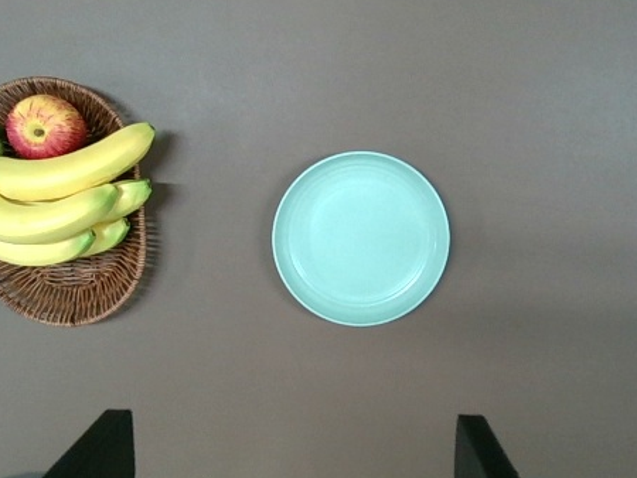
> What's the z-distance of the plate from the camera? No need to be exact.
Maybe 64 cm.
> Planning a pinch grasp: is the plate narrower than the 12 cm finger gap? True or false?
false
